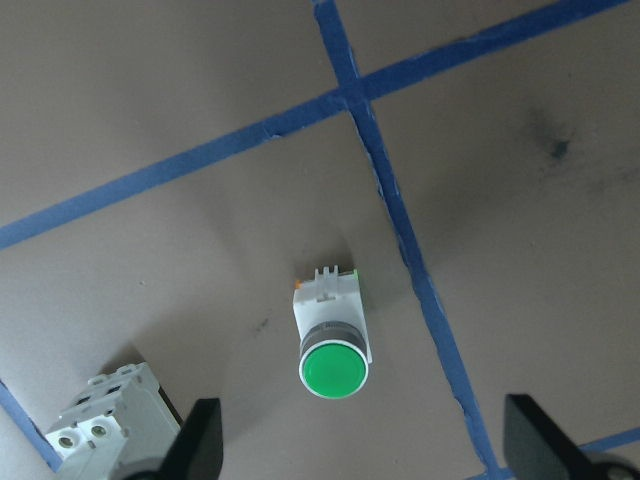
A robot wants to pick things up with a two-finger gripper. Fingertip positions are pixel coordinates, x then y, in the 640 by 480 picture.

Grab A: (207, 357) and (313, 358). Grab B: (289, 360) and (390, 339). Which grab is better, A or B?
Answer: B

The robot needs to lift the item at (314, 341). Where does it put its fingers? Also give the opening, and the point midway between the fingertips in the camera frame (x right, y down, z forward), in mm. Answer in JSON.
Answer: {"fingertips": [[276, 331], [388, 311]], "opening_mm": 53, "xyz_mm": [3, 39, 214]}

